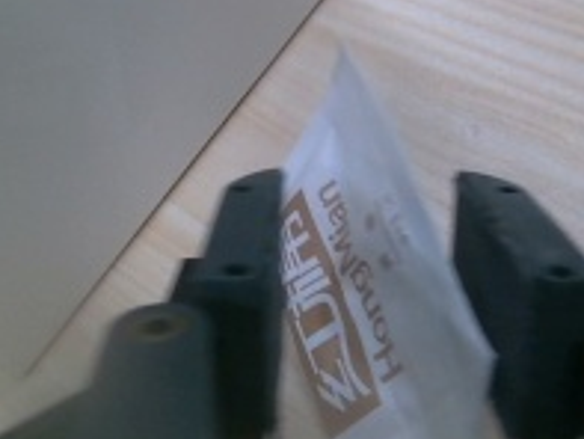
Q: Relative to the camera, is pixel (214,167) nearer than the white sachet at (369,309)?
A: Nope
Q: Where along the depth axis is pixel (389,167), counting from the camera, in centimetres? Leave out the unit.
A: 12.6
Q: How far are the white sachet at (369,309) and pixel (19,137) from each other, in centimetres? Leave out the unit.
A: 6.8
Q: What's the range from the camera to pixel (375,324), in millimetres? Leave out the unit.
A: 103
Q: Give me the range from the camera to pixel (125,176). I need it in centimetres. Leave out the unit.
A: 14.0
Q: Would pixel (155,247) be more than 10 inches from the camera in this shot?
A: Nope
